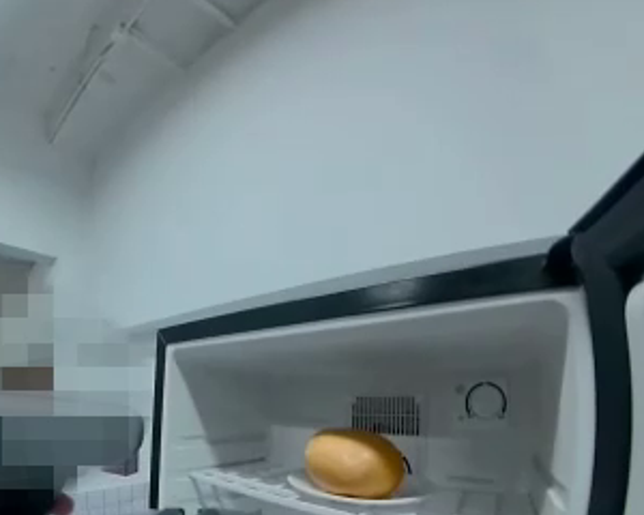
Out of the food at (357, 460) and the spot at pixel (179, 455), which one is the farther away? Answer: The spot at pixel (179, 455).
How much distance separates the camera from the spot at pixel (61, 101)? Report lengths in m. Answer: 2.06 m.
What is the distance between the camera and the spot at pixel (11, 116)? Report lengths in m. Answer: 1.88 m.
